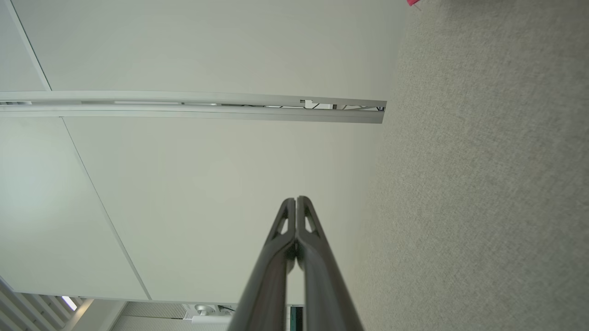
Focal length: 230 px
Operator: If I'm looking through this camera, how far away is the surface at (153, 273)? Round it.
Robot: 107 cm
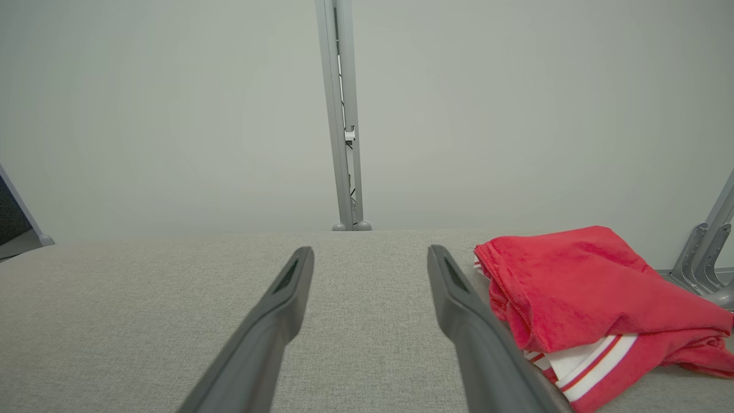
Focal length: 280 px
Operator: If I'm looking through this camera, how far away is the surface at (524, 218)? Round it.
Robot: 78 cm
